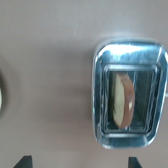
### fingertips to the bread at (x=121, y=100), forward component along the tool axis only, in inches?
5.9 in

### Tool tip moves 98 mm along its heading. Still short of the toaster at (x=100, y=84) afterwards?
yep

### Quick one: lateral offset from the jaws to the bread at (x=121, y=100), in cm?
6.7 cm right

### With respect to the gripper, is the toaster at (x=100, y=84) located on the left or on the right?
right

